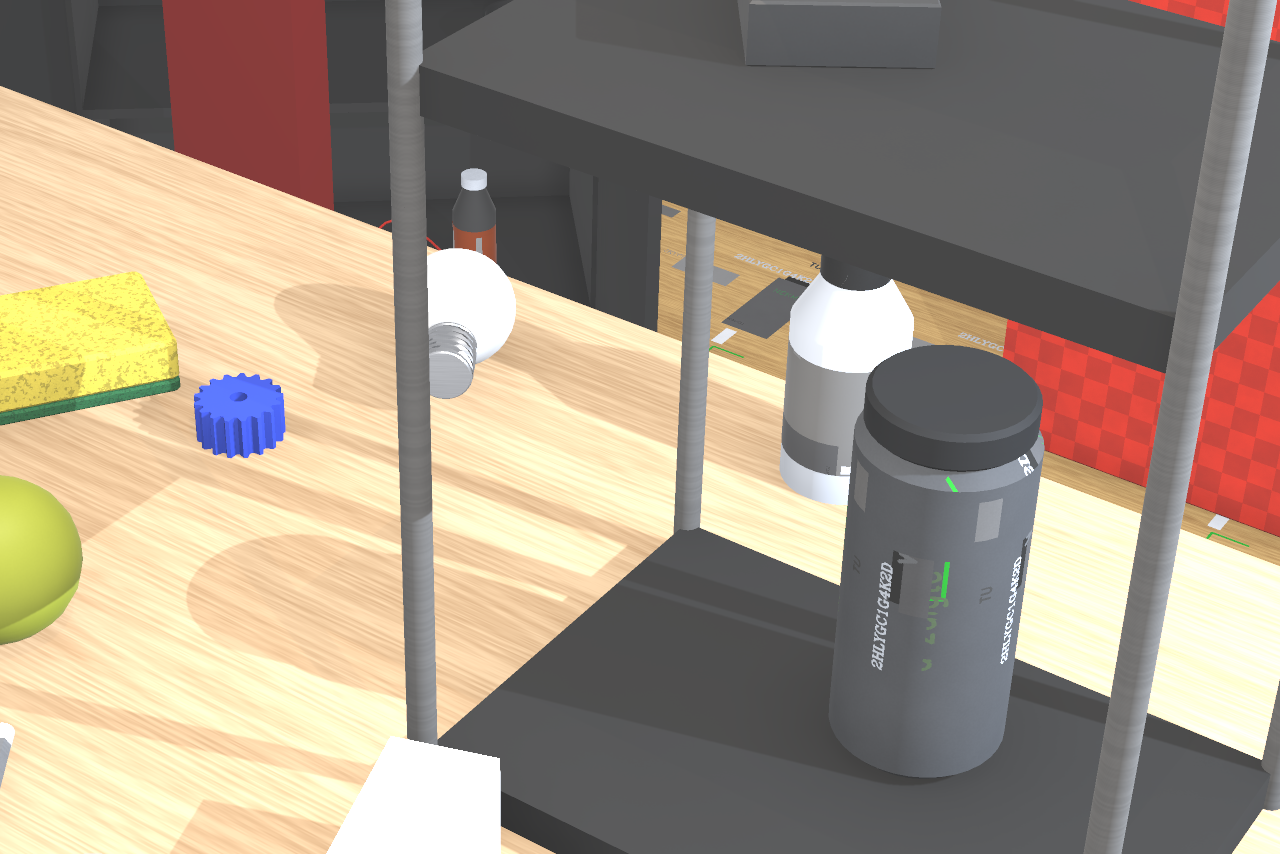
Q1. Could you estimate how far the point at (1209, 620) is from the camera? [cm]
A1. 101.9 cm.

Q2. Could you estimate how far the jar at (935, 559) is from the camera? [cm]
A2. 84.7 cm.

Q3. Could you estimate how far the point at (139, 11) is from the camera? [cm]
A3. 297.2 cm.

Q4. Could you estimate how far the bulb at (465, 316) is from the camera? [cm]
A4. 112.2 cm.

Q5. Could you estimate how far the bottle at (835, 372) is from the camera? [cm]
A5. 104.3 cm.

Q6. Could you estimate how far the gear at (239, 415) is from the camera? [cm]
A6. 108.9 cm.

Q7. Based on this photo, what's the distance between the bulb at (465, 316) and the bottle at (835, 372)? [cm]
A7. 18.0 cm.

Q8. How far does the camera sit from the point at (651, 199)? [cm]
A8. 257.1 cm.

